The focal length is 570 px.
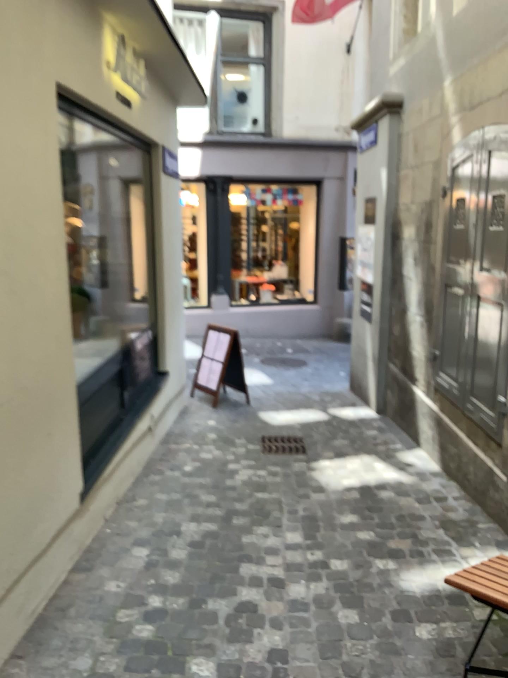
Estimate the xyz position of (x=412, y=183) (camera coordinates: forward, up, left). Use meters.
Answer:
(4.66, 1.26, -1.29)

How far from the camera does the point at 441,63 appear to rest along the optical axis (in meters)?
3.98

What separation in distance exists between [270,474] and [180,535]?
111 cm

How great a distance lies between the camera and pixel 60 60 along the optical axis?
2.46 metres

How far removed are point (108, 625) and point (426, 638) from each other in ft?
4.09

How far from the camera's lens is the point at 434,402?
407cm

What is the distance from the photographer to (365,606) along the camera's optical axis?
2.42 metres

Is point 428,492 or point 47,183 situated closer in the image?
point 47,183

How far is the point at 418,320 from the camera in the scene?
4.48 metres

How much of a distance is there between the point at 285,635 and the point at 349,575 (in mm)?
552

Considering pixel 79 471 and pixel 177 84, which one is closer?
pixel 79 471

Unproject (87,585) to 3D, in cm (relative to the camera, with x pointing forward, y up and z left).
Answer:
(254, -110, 75)

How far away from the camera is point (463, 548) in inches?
112

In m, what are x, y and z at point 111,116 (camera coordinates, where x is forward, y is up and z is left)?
(3.24, 1.25, 0.82)

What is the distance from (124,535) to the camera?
3.03 metres

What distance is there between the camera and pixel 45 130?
7.54 feet

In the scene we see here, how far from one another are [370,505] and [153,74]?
11.0ft

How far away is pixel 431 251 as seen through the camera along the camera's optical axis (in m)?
4.14

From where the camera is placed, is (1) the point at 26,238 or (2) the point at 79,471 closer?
(1) the point at 26,238

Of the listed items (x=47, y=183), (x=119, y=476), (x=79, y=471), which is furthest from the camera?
(x=119, y=476)

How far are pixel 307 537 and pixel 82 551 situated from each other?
116cm

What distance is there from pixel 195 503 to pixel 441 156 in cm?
285

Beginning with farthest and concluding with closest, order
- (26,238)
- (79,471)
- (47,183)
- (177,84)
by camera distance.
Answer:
(177,84)
(79,471)
(47,183)
(26,238)
